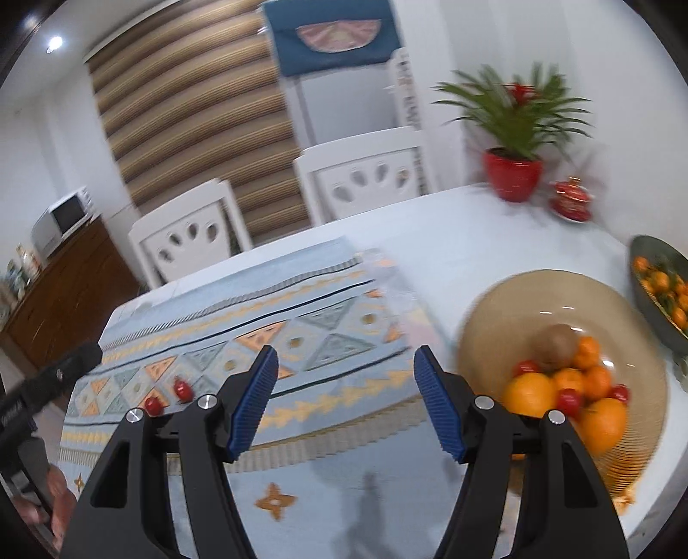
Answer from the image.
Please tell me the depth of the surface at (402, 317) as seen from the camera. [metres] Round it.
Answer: 0.33 metres.
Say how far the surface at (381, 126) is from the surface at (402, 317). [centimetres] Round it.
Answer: 98 centimetres.
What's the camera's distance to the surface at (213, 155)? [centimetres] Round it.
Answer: 144 centimetres.
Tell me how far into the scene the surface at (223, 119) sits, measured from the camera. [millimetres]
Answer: 1324 millimetres.
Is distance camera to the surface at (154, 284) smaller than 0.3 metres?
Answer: Nope.
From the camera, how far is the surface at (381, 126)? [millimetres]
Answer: 990 millimetres.
